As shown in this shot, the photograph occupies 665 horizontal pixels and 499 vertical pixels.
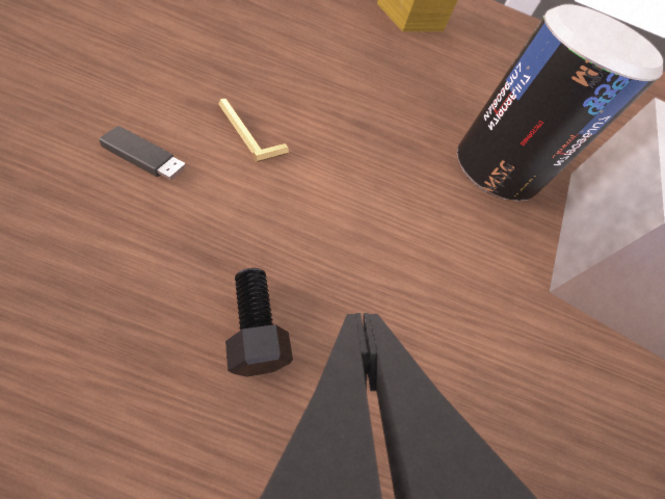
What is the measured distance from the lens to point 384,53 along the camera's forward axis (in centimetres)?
35.9

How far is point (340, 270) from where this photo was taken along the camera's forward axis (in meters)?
0.207

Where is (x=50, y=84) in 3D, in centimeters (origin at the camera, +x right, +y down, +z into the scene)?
(-18.8, -11.0, 23.5)

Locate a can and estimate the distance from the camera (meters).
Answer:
[556,100], 0.208 meters

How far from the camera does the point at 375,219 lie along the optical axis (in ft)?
0.771

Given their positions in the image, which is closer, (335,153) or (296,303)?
(296,303)

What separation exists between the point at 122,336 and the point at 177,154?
12.0cm

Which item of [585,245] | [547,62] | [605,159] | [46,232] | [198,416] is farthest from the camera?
[605,159]

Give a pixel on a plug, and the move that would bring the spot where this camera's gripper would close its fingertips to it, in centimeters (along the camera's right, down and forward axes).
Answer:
[141, 153], offset (-12.6, -8.8, 7.3)

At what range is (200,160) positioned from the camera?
22.8cm

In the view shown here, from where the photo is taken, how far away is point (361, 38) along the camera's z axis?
0.364 metres

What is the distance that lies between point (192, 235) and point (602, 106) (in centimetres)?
24.5

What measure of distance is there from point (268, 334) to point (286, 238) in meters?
0.073

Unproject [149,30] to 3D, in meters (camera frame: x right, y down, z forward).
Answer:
(-0.151, -0.180, 0.291)

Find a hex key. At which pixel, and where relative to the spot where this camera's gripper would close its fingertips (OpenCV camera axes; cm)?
(249, 138), offset (-6.8, -10.6, 10.3)

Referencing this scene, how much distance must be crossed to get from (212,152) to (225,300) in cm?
10.8

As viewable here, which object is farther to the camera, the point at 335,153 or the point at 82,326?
the point at 335,153

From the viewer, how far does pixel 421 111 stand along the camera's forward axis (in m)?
0.317

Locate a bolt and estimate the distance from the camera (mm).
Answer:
(259,341), 150 mm

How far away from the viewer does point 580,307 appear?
0.231 meters

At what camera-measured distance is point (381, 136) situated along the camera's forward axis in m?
0.284
